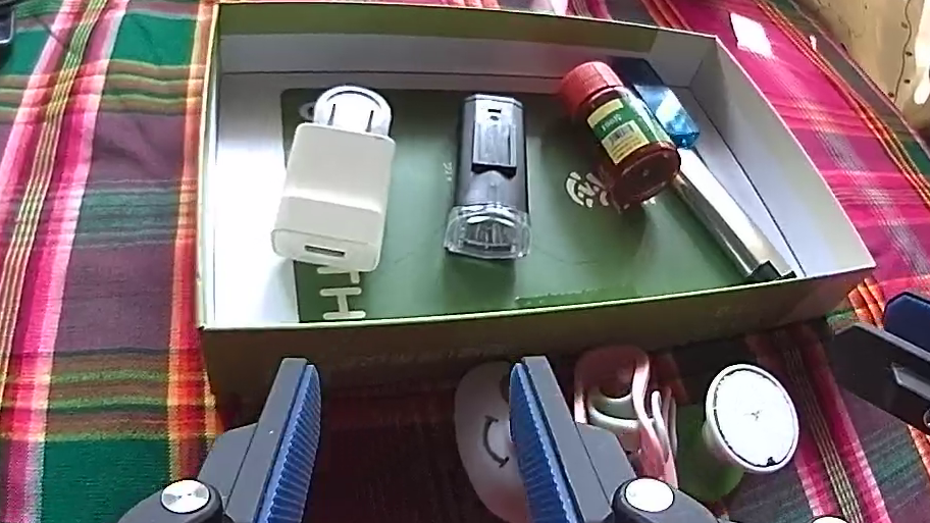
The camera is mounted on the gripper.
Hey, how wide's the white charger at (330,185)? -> 3.2 centimetres
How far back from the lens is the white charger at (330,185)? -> 19.0 centimetres
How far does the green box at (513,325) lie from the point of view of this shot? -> 16.0 centimetres
